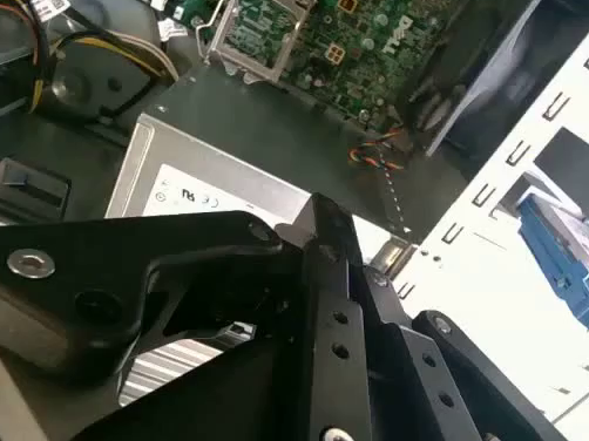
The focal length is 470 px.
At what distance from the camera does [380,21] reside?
303mm

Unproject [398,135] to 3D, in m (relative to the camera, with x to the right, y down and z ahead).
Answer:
(0.069, -0.056, 0.306)

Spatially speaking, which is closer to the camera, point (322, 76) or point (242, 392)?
point (242, 392)

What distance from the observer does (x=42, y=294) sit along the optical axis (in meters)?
0.068

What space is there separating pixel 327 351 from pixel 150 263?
36 mm

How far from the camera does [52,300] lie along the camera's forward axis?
6.8 cm

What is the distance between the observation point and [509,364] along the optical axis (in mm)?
484

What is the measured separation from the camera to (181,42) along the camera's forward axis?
332mm

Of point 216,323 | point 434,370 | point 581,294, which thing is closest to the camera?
point 434,370

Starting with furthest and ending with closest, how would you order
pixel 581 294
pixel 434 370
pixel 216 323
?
pixel 581 294 → pixel 216 323 → pixel 434 370

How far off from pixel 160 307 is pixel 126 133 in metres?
0.308

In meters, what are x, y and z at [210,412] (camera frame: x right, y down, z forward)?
(-0.012, 0.028, 0.067)

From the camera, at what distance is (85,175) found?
310 mm

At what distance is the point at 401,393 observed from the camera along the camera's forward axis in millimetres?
82

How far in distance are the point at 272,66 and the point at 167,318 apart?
0.263 meters

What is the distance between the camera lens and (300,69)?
1.076ft

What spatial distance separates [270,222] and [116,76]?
0.199 m

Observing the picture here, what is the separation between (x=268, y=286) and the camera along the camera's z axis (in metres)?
0.109

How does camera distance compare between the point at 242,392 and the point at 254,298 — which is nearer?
the point at 242,392

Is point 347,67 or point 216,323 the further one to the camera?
point 347,67

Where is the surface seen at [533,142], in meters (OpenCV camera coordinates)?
(0.097, -0.032, 0.186)

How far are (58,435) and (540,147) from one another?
0.191 m

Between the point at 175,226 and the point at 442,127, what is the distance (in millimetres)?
144
